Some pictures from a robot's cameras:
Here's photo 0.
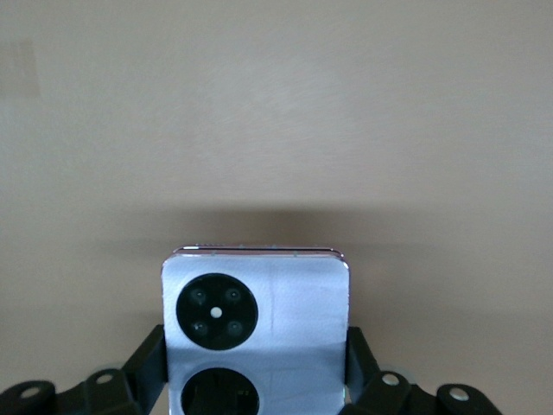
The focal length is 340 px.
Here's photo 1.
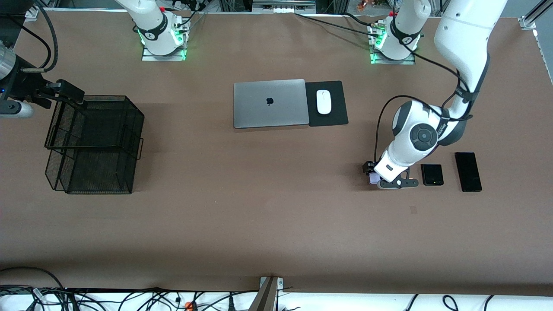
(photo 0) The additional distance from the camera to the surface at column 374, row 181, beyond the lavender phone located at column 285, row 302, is 2 inches.
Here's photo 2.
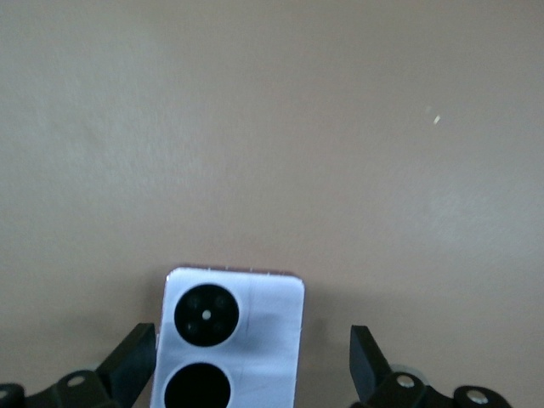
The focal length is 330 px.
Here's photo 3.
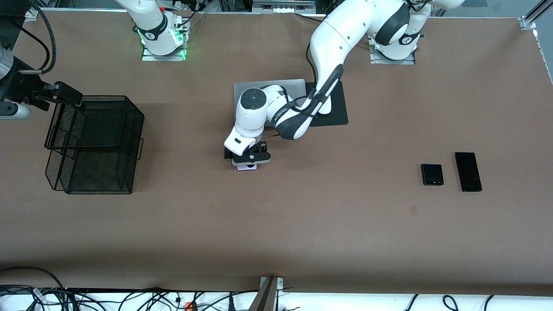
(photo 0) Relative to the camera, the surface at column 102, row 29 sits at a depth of 7 inches.
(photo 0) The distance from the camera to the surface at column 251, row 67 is 7 inches.
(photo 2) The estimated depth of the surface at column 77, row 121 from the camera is 7 inches.
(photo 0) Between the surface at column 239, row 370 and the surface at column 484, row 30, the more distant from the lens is the surface at column 484, row 30.
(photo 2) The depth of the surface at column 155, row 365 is 6 inches.
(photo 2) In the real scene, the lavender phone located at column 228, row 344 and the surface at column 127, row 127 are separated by 5 inches, point to point.
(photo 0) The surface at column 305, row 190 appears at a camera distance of 7 inches.
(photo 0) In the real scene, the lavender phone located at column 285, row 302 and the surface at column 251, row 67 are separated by 5 inches, point to point.
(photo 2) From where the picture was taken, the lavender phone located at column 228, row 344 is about 6 inches away.
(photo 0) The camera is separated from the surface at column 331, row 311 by 5 inches.
